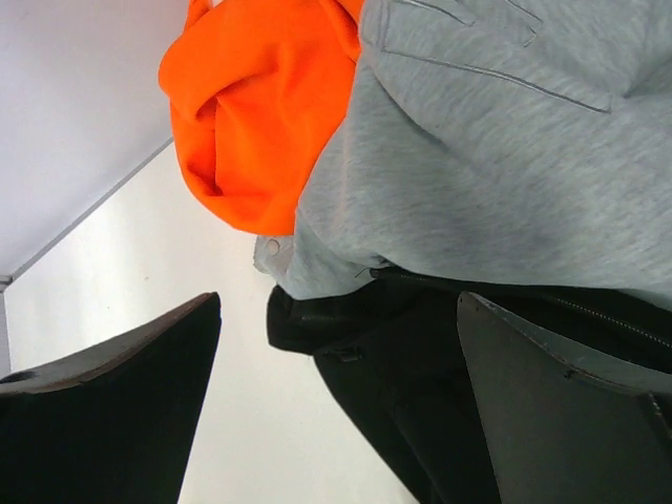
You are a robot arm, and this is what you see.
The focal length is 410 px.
What depth would a depth sensor at the camera report for the grey garment at column 473, row 158?
[1] 0.291 m
[2] 0.180 m
[2] 0.180 m
Of the black garment at column 420, row 399 and pixel column 534, row 339, which is a longer way from the camera?
[1] the black garment at column 420, row 399
[2] pixel column 534, row 339
[1] the black garment at column 420, row 399
How far off is the orange garment at column 261, row 116 from whoever took this picture?
[1] 1.299 m
[2] 0.190 m
[3] 0.361 m
[4] 0.685 m
[3] 0.361 m
